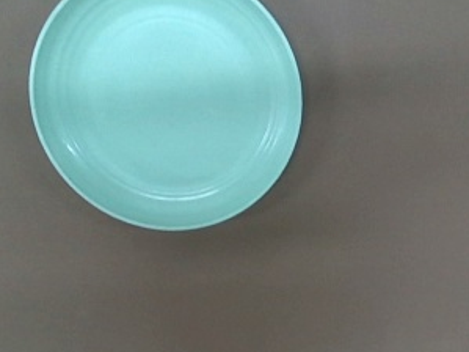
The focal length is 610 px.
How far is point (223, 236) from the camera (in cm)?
52.0
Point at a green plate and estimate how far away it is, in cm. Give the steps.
Position in the image: (167, 87)
Endpoints: (30, 94), (300, 94)
Span in pixels = 300 − 30 = 270 px
Real span ≈ 19.6 cm
Distance from the camera = focal length × real span ÷ span in pixels = 610 × 19.6 ÷ 270 = 44.3 cm
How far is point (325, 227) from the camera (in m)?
0.521
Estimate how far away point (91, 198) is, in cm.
47.2
